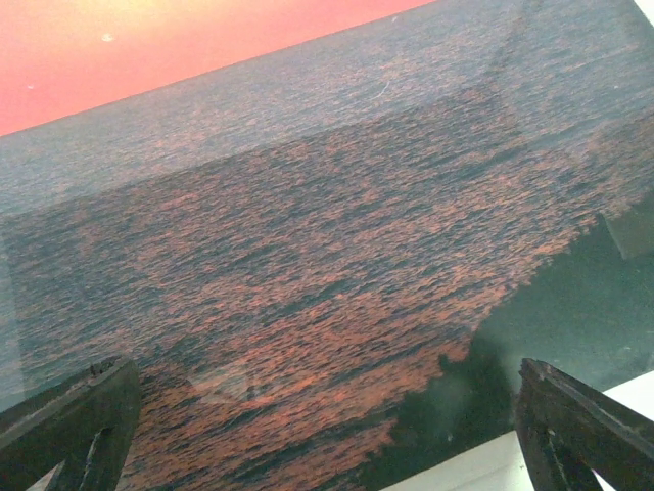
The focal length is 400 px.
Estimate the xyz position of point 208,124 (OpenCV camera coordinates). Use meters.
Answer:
(-0.035, -0.036, 0.120)

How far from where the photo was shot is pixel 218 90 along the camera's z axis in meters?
0.123

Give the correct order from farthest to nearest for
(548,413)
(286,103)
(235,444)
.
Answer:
(286,103) > (235,444) > (548,413)

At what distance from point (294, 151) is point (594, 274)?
0.310 ft

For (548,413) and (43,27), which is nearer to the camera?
(548,413)

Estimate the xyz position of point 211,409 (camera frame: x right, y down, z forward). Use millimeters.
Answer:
(-29, 43, 103)

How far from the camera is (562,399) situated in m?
0.075

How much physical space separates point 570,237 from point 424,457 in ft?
0.247

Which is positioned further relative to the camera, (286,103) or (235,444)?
(286,103)

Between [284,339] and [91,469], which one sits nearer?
[91,469]

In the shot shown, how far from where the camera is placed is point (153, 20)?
127 mm

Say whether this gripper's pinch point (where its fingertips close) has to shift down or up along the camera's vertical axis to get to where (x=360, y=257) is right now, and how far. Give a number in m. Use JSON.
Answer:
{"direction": "up", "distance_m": 0.030}

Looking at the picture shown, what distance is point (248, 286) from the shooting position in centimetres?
11.0

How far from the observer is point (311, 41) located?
0.128m

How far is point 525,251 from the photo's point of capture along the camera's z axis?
4.55 inches

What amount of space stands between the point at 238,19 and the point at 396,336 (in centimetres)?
11.0

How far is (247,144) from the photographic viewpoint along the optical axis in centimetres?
11.9

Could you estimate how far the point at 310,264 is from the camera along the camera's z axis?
11.2cm

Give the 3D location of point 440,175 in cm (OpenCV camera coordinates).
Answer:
(3.5, -2.0, 12.0)

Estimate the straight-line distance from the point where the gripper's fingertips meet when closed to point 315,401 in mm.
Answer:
13

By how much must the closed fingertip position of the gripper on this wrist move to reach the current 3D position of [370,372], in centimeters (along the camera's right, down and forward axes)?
(1.2, 0.1, 1.2)

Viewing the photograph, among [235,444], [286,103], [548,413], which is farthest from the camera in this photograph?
[286,103]

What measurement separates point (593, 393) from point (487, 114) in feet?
0.278

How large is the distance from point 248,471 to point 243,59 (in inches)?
4.65

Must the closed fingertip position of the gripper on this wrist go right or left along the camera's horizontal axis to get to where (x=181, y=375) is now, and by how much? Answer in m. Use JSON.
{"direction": "left", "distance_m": 0.038}

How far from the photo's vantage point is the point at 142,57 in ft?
0.407

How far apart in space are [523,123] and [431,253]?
5.2cm
